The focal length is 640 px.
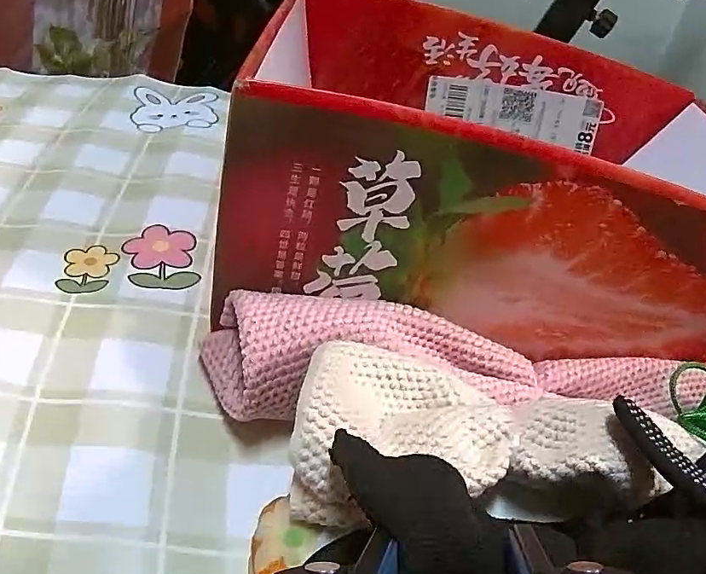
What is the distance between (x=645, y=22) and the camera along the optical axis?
46.74 inches

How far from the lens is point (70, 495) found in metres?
0.216

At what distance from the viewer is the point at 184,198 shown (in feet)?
1.263

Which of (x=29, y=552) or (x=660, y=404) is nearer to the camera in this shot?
(x=29, y=552)

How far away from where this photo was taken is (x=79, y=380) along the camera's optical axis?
26.1cm

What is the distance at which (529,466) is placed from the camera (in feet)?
0.673

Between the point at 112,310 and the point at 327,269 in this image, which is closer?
the point at 327,269

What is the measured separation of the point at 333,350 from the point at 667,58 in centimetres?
127.9

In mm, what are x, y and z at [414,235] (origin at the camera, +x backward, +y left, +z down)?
(-252, -24, -20)

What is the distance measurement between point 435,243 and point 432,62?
221 millimetres

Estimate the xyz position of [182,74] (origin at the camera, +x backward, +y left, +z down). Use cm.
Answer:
(-115.5, 33.5, -41.2)

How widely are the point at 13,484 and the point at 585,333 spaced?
0.831 ft

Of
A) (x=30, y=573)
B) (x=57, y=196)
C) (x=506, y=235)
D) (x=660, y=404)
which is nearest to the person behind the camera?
(x=30, y=573)

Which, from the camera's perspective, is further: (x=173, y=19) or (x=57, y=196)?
(x=173, y=19)

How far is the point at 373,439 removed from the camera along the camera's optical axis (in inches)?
7.95

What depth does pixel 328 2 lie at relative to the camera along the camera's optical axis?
1.317 feet

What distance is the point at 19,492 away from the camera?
8.33 inches

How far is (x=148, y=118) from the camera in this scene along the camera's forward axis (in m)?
0.469

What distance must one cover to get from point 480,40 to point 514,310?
23.2cm

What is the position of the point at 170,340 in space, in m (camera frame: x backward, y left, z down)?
(-0.289, 0.085, 0.023)

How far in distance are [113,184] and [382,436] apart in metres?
0.269

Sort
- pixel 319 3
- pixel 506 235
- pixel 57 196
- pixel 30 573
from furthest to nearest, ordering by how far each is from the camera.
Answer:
pixel 319 3
pixel 57 196
pixel 506 235
pixel 30 573

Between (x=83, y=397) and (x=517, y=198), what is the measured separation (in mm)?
196
